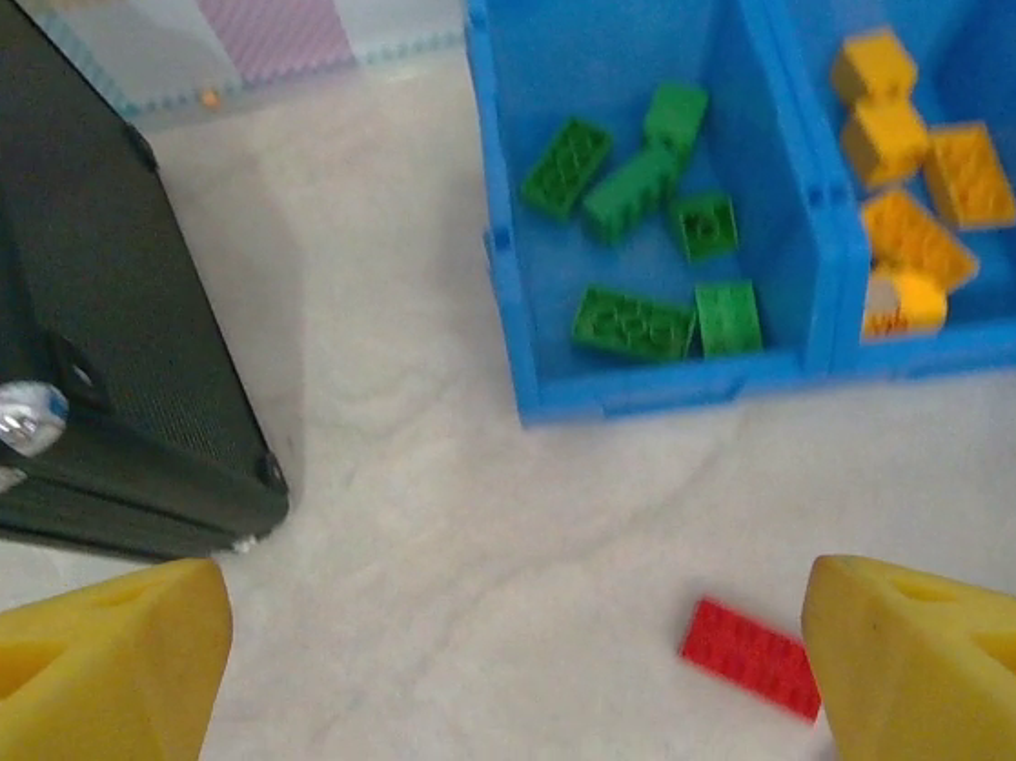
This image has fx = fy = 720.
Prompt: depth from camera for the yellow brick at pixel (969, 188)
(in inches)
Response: 16.1

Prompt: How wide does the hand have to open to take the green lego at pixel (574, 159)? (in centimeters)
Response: 3.4

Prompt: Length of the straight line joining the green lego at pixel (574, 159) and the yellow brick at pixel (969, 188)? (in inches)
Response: 9.0

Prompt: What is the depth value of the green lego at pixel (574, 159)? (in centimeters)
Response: 44.6

